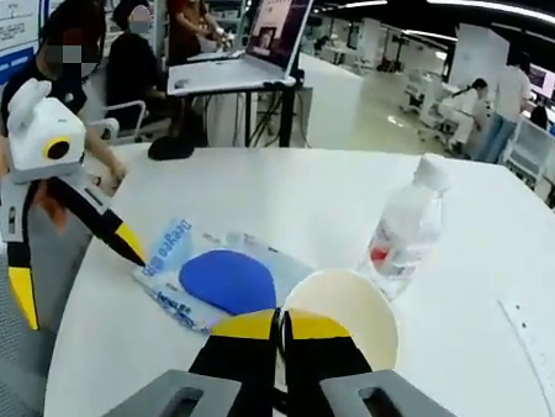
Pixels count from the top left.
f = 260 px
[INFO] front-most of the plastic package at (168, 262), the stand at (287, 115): plastic package
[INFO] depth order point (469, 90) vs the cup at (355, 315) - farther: point (469, 90)
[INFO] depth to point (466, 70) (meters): 3.72
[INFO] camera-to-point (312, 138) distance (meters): 2.01
